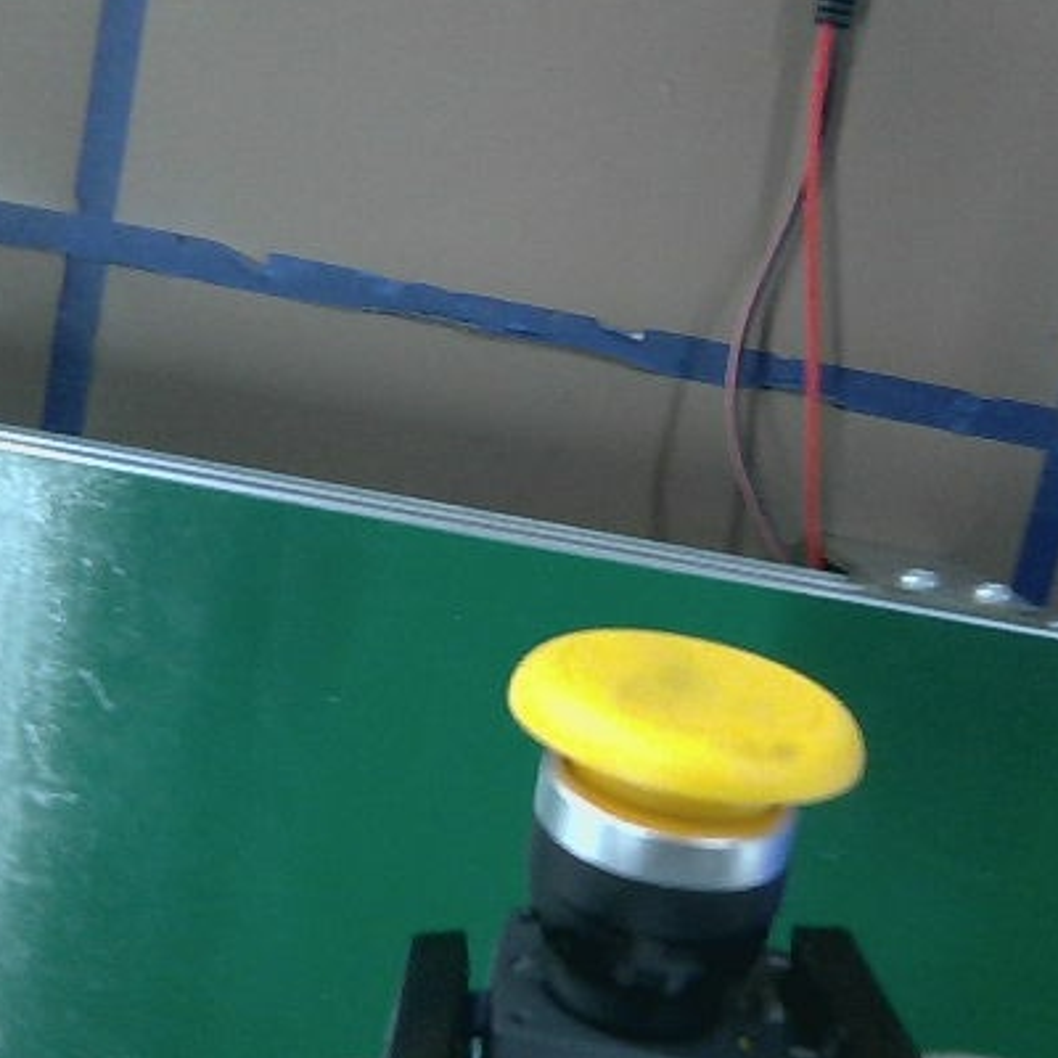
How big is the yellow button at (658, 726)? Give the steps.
Real size ≈ 4.2 cm
Opposite edges: (508, 689), (857, 777)
Apparent size = √((857 − 508)² + (777 − 689)²) = 360 px
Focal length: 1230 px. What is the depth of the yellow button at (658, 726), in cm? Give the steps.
Distance from the camera = focal length × real size ÷ apparent size = 1230 × 4.2 ÷ 360 = 14.3 cm
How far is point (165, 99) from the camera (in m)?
0.28
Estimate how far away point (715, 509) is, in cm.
29.8
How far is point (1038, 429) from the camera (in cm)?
29.3
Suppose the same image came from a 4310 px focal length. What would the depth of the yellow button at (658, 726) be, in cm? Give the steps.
Distance from the camera = focal length × real size ÷ apparent size = 4310 × 4.2 ÷ 360 = 50.3 cm
